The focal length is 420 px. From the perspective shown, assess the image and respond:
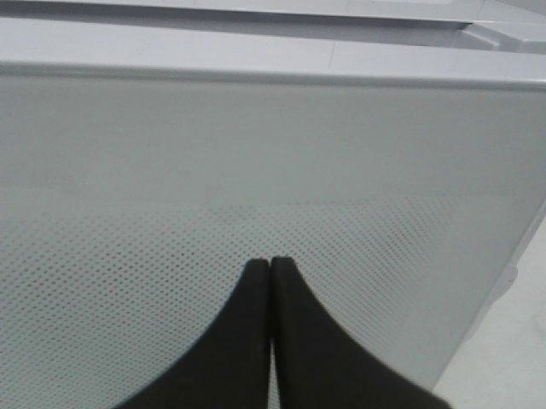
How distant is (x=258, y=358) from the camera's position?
0.073 meters

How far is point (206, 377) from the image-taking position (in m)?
0.067

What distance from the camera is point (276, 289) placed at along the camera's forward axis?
99mm

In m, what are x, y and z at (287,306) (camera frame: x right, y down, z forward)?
(0.004, 0.026, 0.090)

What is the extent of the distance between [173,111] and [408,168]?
3.59 inches

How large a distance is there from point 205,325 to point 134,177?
3.05 inches

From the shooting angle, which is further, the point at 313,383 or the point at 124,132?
the point at 124,132

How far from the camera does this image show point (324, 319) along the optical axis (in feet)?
0.280

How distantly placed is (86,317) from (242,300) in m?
0.103

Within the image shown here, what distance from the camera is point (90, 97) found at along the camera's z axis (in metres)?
0.124

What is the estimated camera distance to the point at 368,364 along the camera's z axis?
7.0 cm

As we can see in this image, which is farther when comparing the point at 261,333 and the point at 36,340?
the point at 36,340

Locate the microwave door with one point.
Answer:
[257, 153]

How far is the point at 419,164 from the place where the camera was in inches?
6.47

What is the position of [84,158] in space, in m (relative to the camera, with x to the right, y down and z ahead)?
(-0.059, -0.009, 0.134)

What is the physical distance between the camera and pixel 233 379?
0.066 metres

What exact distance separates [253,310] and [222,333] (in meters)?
0.010

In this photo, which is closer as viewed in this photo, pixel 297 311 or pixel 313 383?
pixel 313 383
